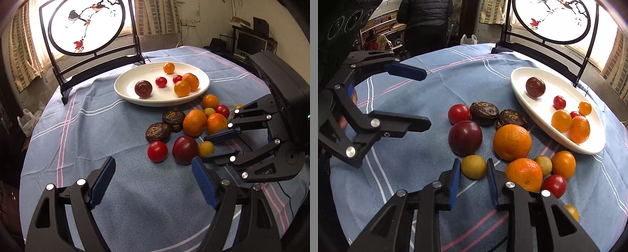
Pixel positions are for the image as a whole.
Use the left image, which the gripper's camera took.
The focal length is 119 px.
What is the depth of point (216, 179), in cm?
7.6
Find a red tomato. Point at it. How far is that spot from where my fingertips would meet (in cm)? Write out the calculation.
Where the fingertips would meet: at (153, 158), depth ≈ 13.1 cm
Red tomato: at (157, 151), depth ≈ 16.1 cm
Forward = object depth - fingertip depth = 16.1 - 13.1 = 3.0 cm
Right of the fingertips ≈ 0.6 cm
Down from the fingertips ≈ -0.2 cm
Total distance = √(forward² + right² + down²) = √(3.0² + 0.6² + (-0.2)²) = 3.1 cm
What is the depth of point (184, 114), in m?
0.207
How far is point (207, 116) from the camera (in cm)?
20.7
